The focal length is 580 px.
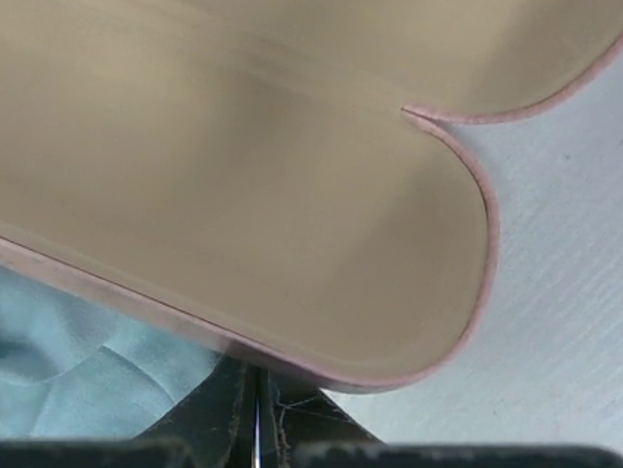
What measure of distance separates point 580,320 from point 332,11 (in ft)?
0.292

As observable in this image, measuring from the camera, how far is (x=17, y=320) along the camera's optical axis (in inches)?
5.96

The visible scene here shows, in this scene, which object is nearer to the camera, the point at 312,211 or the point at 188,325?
the point at 188,325

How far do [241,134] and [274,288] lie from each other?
0.118 ft

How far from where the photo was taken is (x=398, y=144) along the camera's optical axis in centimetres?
12.3

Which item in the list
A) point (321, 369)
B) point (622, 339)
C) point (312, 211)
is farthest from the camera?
point (622, 339)

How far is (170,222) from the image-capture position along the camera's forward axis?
0.106 meters

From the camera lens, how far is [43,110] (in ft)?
0.373

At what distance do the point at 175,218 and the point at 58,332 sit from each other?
0.068 meters

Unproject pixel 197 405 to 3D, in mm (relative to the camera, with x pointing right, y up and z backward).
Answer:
(-18, -27, -90)

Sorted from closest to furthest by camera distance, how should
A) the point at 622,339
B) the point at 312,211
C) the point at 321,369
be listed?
the point at 321,369, the point at 312,211, the point at 622,339

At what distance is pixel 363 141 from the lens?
12.3 cm

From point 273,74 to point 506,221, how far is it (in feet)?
0.199

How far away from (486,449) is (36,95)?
0.368 feet

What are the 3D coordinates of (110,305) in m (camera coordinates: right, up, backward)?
(-0.034, -0.012, -0.094)

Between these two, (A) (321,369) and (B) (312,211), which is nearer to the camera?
(A) (321,369)

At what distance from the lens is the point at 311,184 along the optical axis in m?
0.118

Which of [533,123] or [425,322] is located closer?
[425,322]

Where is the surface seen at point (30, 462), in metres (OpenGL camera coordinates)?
(-0.017, -0.013, -0.032)

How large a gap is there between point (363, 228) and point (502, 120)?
0.116 feet

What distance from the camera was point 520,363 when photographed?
0.143 meters

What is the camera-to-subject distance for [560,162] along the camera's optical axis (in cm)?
12.8

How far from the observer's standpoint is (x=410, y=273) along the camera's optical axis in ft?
0.358
